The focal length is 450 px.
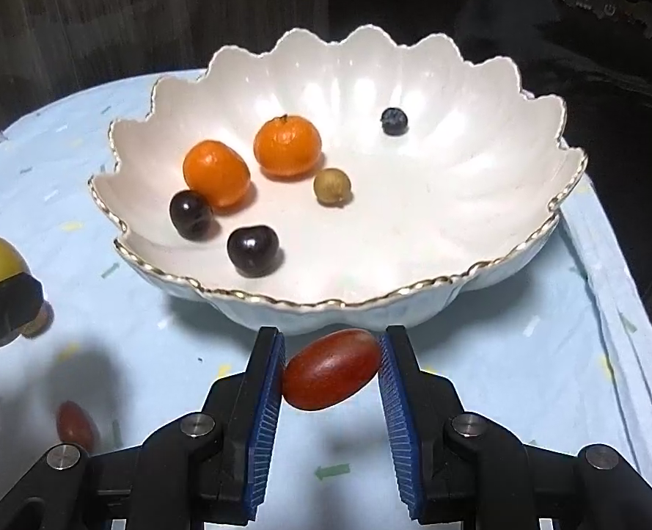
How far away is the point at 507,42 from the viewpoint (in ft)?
1.354

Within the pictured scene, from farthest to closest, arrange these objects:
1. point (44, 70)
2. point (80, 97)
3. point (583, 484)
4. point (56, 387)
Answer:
point (44, 70) > point (80, 97) > point (56, 387) > point (583, 484)

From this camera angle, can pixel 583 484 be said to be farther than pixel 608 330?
No

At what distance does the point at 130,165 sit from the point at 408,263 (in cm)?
17.6

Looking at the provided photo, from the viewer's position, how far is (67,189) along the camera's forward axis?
1.063 feet

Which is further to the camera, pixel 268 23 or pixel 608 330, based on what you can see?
pixel 268 23

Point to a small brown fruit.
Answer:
(37, 319)

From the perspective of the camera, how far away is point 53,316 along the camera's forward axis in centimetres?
23.9

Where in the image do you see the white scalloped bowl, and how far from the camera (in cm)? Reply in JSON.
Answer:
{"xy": [508, 182], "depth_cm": 25.9}

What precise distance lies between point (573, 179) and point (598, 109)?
247mm

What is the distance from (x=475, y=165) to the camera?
0.942ft

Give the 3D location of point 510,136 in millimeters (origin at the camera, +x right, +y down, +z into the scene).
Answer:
(120, -81, 268)

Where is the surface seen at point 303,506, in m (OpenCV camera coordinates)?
(-0.009, 0.100, 0.168)

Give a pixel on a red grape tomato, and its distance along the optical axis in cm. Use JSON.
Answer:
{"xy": [330, 369], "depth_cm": 11.4}

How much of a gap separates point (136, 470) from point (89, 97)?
19.31 inches

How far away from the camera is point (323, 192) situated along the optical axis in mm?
273

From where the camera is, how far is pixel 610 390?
182 millimetres

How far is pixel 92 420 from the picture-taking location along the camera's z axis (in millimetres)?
194

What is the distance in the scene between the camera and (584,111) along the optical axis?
379mm

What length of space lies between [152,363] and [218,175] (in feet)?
0.382
